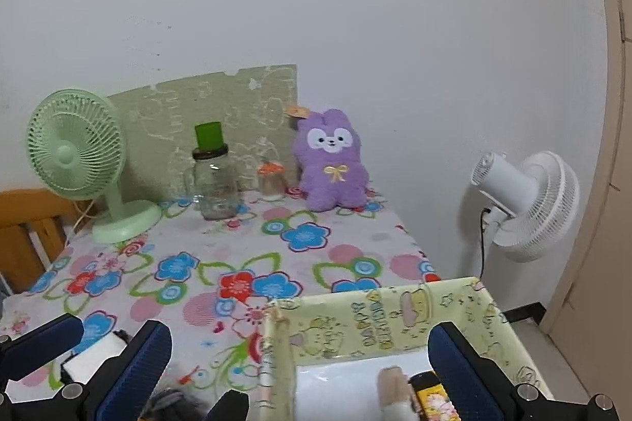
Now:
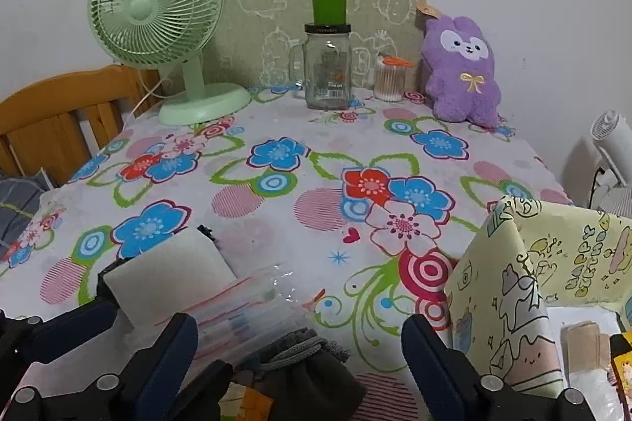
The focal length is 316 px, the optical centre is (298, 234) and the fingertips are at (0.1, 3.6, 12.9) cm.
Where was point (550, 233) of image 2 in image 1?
[320, 314]
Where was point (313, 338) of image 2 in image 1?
[176, 393]
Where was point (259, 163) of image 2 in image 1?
[162, 277]
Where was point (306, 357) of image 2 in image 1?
[171, 404]
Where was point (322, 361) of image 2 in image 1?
[181, 406]
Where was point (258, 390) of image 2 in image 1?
out of view
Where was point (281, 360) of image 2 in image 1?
[158, 405]
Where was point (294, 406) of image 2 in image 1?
out of view
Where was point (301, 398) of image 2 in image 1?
out of view
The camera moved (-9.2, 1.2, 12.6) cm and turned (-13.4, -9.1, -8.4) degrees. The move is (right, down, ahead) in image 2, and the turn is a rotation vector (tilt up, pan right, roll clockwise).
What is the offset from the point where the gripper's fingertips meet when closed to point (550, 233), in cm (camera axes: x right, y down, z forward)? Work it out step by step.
In image 1: (320, 314)
Lens distortion: too large to triangulate
Depth ≈ 14.0 cm
Right of the camera ≈ 14.6 cm
Down from the camera ≈ -0.1 cm
From the fingertips = (right, down, depth) - fingertips = (14.6, -0.1, 14.0) - (0.1, 3.6, 12.9) = (14.5, -3.7, 1.1) cm
Would closing now pinch that exact spot? no
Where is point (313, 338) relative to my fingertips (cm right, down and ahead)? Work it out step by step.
In image 1: (176, 393)
Lens distortion: too large to triangulate
Depth ≈ 16.1 cm
Right of the camera ≈ 0.8 cm
Down from the camera ≈ 5.5 cm
From the fingertips = (right, down, depth) - fingertips = (0.8, 5.5, 16.1) - (0.1, 3.6, 12.9) = (0.7, 1.9, 3.2) cm
Would closing now pinch that exact spot? no
